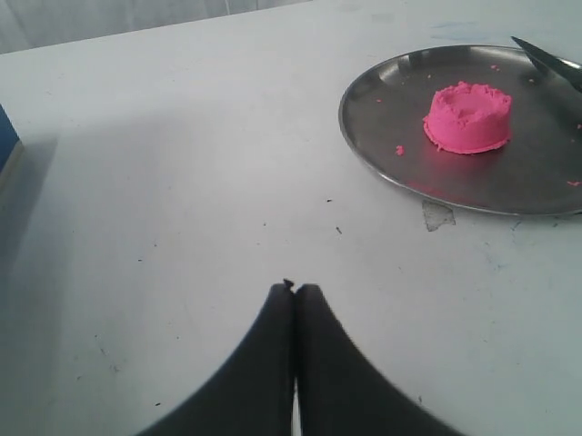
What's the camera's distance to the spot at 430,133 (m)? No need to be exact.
That's 0.39 m.

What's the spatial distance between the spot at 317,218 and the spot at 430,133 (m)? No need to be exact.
Roughly 0.14 m.

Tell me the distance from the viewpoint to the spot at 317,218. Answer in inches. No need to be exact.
13 in from the camera.

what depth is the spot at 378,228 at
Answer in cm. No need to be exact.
Around 32 cm.

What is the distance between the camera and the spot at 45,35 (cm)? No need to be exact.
Looks like 68 cm.

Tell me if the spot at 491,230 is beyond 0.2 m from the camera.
Yes.

